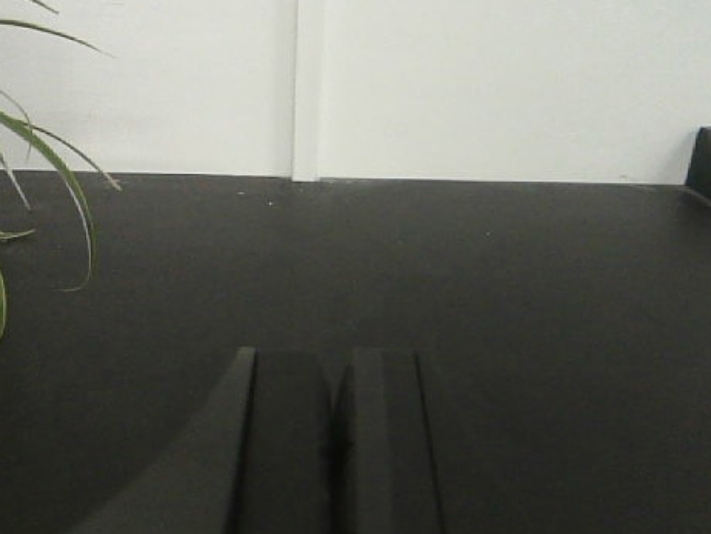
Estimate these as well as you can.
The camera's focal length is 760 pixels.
closer one (pixel [111, 423], pixel [185, 110]) = pixel [111, 423]
closer to viewer pixel [567, 74] vs pixel [331, 416] = pixel [331, 416]
closer: pixel [417, 445] or pixel [66, 403] = pixel [417, 445]
pixel [562, 163] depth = 84.6 centimetres
estimated 3D distance, pixel [185, 110] to pixel [331, 416] = 70.9 centimetres
